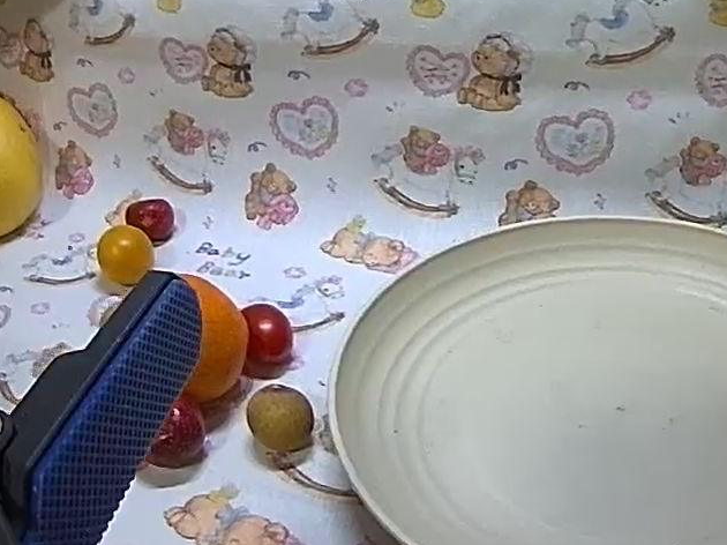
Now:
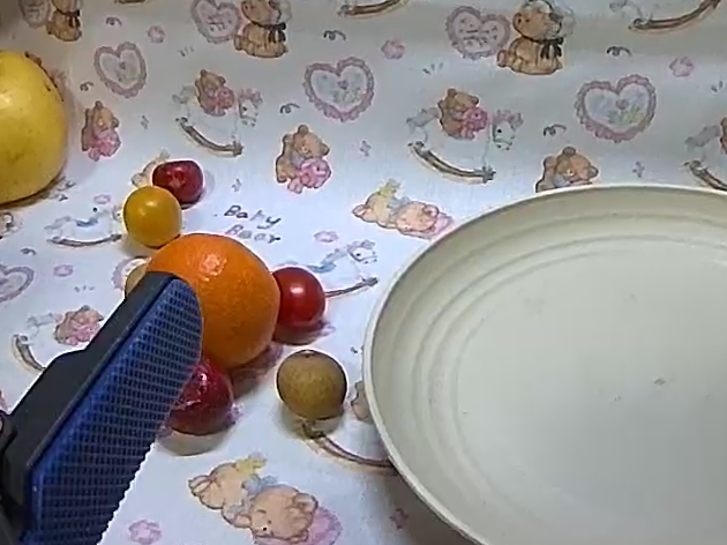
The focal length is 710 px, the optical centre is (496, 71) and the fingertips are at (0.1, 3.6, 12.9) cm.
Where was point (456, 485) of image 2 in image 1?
[422, 512]
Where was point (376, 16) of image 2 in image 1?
[338, 56]
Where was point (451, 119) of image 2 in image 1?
[415, 155]
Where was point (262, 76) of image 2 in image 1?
[230, 116]
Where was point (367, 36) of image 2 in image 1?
[330, 75]
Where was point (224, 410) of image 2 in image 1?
[197, 443]
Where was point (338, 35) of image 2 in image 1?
[302, 75]
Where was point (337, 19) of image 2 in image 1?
[301, 59]
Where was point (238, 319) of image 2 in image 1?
[210, 354]
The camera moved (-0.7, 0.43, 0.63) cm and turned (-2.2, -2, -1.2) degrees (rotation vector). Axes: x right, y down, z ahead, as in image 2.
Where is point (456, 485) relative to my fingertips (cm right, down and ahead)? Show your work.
In image 1: (422, 512)
Lens distortion: too large to triangulate
Depth by eye ≈ 17.7 cm
Right of the camera ≈ -1.1 cm
Down from the camera ≈ 11.8 cm
From the fingertips = (right, down, depth) - fingertips = (-1.1, 11.8, 17.7) - (0.1, 3.6, 12.9) = (-1.2, 8.2, 4.8) cm
Would closing now pinch that exact spot? no
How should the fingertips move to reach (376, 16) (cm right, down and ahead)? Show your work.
In image 1: (338, 56)
Lens distortion: too large to triangulate
Depth by eye ≈ 32.1 cm
Right of the camera = (x - centre x) · depth / focal length = (376 - 496) · 32.1 / 710 = -5.4 cm
Down from the camera = (y - centre y) · depth / focal length = (16 - 71) · 32.1 / 710 = -2.5 cm
From the fingertips = (right, down, depth) - fingertips = (-5.4, -2.5, 32.1) - (0.1, 3.6, 12.9) = (-5.5, -6.1, 19.2) cm
Would closing now pinch that exact spot? no
